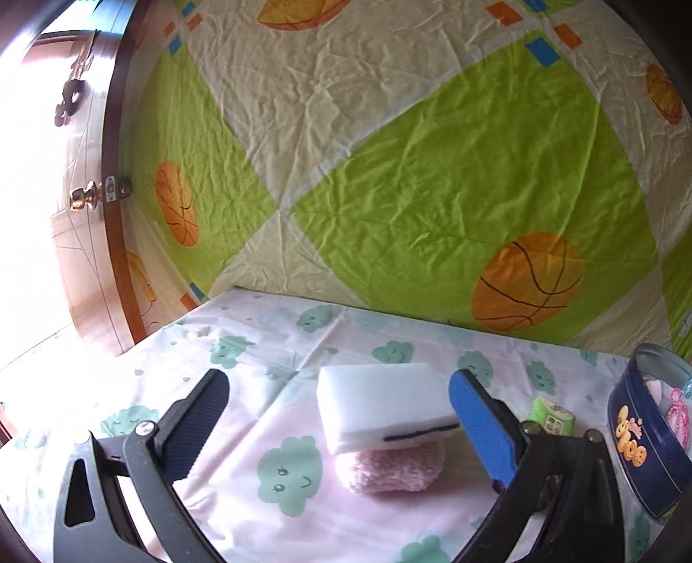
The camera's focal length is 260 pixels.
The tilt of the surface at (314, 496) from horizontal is 0°.
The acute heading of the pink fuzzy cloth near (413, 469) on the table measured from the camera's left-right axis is 3°.
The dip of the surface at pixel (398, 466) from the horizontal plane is 30°.
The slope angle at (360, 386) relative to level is 4°.
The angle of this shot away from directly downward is 69°.
